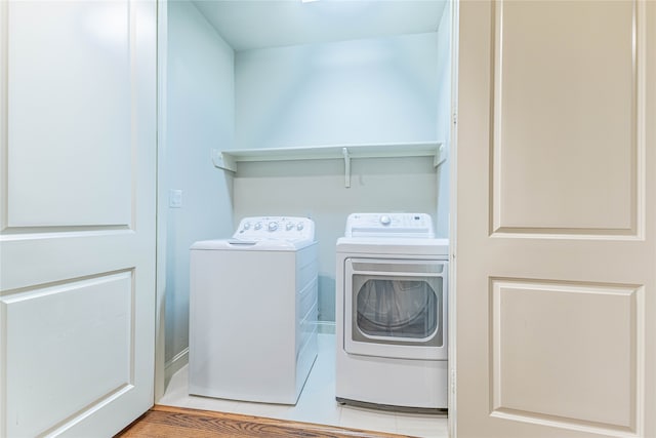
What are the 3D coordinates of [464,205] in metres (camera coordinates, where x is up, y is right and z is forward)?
(0.05, 0.54, 1.12)

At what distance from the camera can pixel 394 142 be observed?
7.77 feet

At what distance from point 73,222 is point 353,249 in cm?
117

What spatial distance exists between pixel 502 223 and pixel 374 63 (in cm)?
189

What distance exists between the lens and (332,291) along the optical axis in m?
2.45

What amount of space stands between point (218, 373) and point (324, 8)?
8.09 feet

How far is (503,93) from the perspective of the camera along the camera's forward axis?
42.8 inches

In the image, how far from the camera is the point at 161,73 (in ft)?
4.94

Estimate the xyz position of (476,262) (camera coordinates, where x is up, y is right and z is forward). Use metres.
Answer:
(-0.17, 0.58, 1.11)

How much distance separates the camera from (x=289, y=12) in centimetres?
210

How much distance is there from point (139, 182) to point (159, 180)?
0.47 feet

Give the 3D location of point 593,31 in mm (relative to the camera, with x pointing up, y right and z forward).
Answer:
(665, 942, 1013)

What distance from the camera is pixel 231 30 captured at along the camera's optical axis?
230 cm

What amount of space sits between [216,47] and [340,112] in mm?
1120

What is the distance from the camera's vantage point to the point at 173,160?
5.98ft

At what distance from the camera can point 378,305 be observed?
1.51 m

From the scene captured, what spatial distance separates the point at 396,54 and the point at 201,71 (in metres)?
1.55

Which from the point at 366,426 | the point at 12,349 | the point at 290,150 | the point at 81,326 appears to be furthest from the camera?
the point at 290,150

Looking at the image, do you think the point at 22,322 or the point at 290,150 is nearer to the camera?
the point at 22,322

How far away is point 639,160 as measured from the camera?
99 cm

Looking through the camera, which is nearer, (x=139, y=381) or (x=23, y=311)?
(x=23, y=311)

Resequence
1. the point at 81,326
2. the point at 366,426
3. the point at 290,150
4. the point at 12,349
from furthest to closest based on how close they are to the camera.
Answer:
the point at 290,150 > the point at 366,426 > the point at 81,326 > the point at 12,349

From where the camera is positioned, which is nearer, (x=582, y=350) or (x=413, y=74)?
(x=582, y=350)
